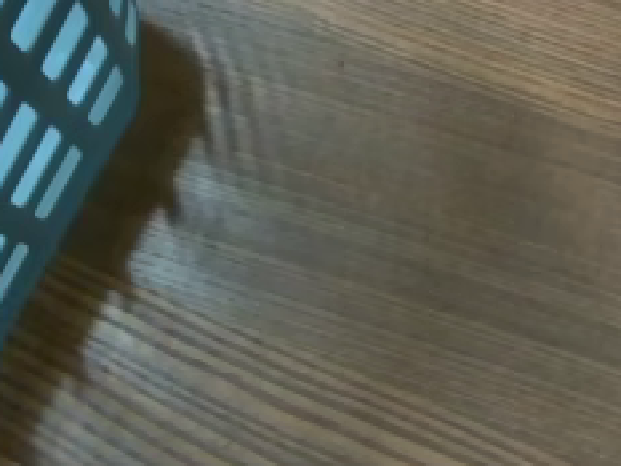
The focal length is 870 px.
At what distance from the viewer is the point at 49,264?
0.342 m

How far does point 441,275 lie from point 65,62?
15.2 cm

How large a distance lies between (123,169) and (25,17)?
0.419ft

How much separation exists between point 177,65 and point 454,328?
153mm

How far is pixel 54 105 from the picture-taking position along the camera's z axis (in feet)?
0.854

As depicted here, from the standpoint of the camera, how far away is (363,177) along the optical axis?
0.335m

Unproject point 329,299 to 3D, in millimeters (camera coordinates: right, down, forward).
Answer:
(7, 25, 326)

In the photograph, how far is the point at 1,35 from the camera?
21.5cm

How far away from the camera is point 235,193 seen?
1.113 ft

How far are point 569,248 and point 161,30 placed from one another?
0.185 metres

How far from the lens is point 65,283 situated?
1.114 feet

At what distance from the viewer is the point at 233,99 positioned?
34.8 centimetres

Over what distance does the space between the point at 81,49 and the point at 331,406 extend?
151mm

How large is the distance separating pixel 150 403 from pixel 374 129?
0.135 metres

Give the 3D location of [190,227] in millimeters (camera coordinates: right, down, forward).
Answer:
(-46, -2, 338)

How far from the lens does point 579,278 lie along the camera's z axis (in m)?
0.316

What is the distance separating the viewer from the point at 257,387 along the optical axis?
0.322 metres

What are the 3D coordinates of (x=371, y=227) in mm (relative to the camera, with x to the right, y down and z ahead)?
(24, -2, 330)

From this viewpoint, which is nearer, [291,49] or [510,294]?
[510,294]
